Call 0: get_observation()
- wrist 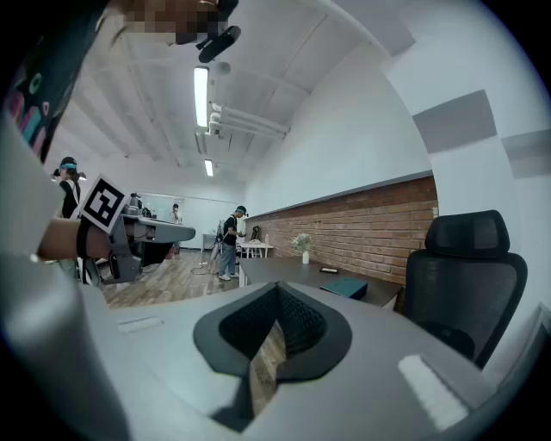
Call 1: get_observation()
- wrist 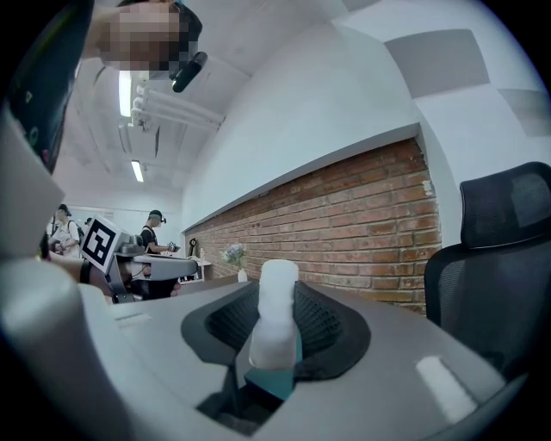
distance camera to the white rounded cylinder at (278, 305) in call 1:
0.10m
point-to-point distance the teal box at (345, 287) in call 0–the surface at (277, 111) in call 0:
2.73m
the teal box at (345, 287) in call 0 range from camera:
0.53m
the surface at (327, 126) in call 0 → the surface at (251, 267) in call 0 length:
1.59m
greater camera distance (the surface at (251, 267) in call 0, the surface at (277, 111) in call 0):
The surface at (277, 111) in call 0
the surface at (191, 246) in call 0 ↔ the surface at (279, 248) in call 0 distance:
4.43m
